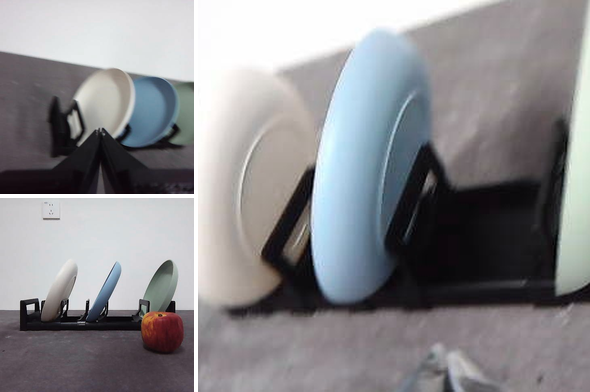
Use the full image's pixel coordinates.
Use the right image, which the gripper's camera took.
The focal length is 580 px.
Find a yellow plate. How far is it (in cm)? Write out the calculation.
Location: (230, 202)
Edges: (202, 300), (265, 73)
Size in pixels = sqrt((265 - 202)^2 + (300 - 73)^2) = 236 px
Physical size ≈ 18.1 cm
Distance from the camera = focal length * physical size / size in pixels = 580 * 18.1 / 236 = 44.5 cm
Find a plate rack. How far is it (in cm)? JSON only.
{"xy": [476, 263], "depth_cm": 45.5}
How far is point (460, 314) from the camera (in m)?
0.435
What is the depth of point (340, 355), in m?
0.464
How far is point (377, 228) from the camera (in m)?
0.382
